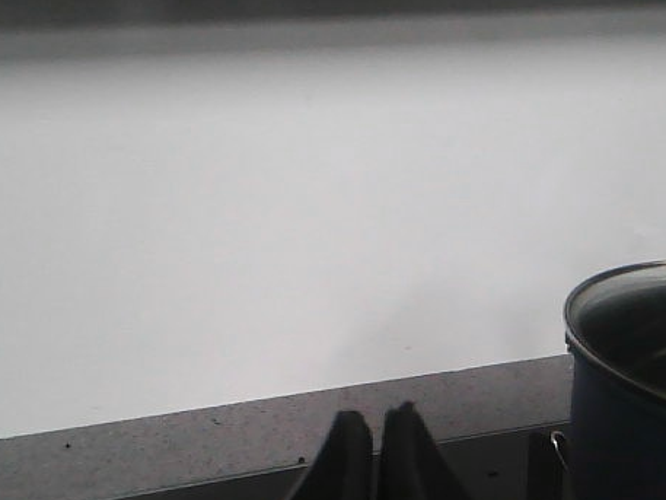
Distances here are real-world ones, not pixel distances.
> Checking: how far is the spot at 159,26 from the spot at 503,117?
9.5 in
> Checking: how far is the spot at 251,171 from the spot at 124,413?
7.9 in
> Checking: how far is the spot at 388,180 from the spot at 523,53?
5.2 in
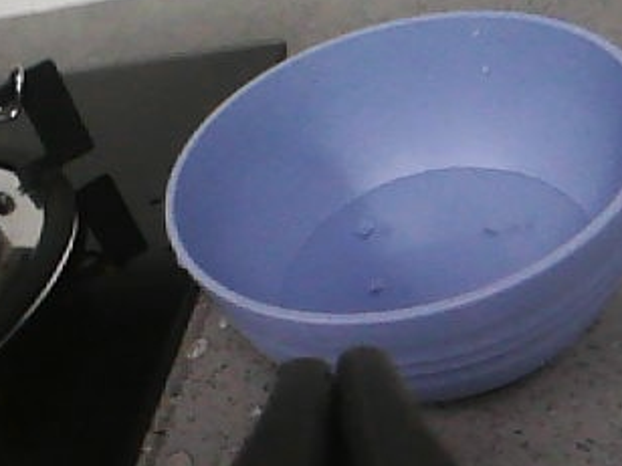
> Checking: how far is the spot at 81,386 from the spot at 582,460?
6.8 in
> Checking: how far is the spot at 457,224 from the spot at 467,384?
3.8 in
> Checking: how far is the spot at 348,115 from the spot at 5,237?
6.3 in
